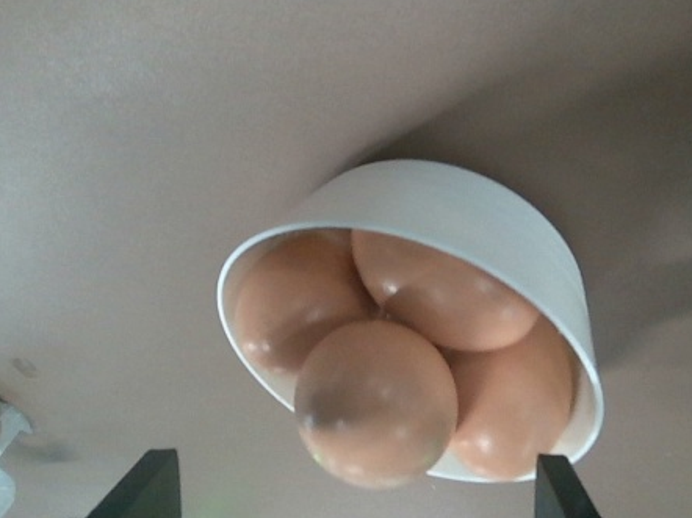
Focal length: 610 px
the bowl located at (486, 205) further than 96 mm from cam
=> yes
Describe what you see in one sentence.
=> A white bowl holding several smooth, shiny, orange-brown rounded objects sits on a plain greyish-brown surface, with dark gripper fingers at the bottom edge.
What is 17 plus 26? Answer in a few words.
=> It's 43.
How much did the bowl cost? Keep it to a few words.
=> I can't tell from this.
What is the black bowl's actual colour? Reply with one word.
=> White
